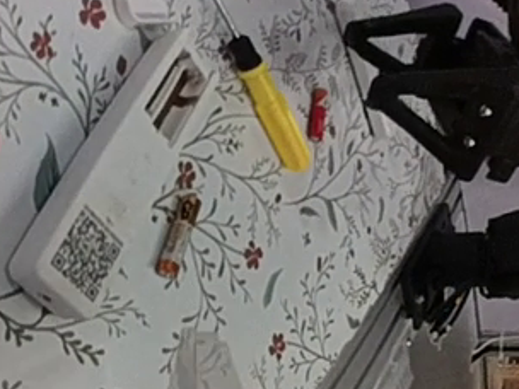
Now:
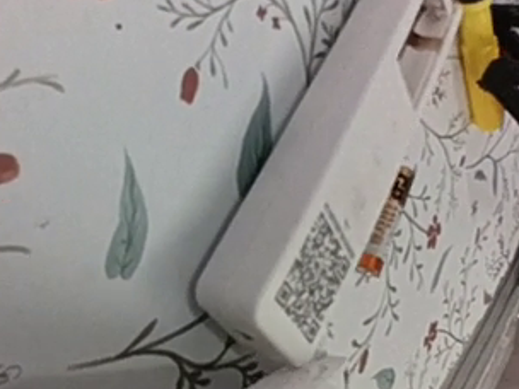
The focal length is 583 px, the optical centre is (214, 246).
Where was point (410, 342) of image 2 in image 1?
[249, 347]
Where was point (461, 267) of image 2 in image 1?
[303, 289]
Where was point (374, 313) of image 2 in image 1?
[194, 314]
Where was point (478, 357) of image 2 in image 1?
[361, 378]
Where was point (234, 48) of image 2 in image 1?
[23, 120]
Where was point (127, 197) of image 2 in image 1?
out of view
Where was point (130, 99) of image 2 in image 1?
out of view
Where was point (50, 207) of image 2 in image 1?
out of view
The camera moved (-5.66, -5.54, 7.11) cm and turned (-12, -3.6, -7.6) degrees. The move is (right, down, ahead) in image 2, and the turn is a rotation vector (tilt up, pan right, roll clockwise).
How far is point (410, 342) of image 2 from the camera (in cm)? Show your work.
In image 1: (249, 347)
Lens distortion: too large to triangulate
Estimated depth ≈ 27.0 cm
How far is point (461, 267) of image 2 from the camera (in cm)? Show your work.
In image 1: (303, 289)
Lens distortion: too large to triangulate
Estimated depth ≈ 31.5 cm
